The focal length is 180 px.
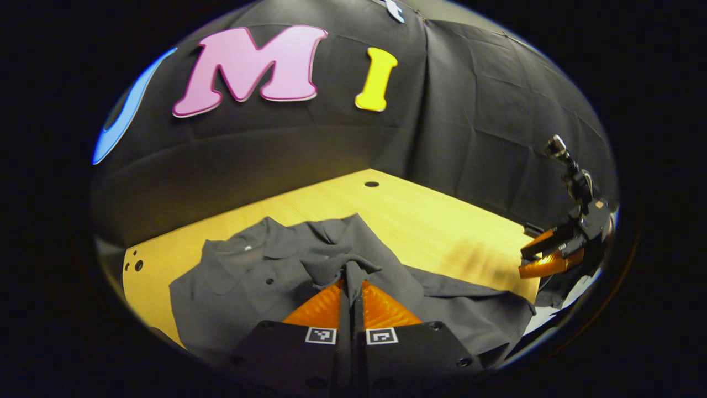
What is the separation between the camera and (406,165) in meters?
0.736

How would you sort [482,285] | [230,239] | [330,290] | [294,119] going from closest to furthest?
[330,290]
[482,285]
[230,239]
[294,119]

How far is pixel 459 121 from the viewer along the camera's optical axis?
1.873 ft

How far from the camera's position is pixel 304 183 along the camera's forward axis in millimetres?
543

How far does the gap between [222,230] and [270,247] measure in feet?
0.589

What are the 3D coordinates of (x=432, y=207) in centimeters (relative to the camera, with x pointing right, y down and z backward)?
(20.4, 1.1, -42.4)

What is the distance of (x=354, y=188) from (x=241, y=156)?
0.345 meters

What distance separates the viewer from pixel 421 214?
1.307ft

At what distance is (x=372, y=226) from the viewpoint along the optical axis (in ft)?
1.213

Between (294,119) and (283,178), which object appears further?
(283,178)

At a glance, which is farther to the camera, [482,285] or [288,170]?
[288,170]

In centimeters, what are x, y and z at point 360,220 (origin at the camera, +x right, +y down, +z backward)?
(1.3, 4.0, -35.4)

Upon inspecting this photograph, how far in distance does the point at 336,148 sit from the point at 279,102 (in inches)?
9.47

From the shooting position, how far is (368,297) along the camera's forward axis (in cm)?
10.7

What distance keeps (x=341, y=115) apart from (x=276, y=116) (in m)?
0.183

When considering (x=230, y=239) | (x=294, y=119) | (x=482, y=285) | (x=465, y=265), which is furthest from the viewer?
(x=294, y=119)

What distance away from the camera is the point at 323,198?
0.490 meters

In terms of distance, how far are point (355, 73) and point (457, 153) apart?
0.526 m

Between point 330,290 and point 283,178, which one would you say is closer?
point 330,290

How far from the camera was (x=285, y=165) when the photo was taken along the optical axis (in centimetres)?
46.1

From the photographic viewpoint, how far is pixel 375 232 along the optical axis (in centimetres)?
35.1

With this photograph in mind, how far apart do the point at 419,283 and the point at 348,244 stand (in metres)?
0.146

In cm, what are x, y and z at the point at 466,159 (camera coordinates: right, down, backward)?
(46.6, -20.5, -60.5)
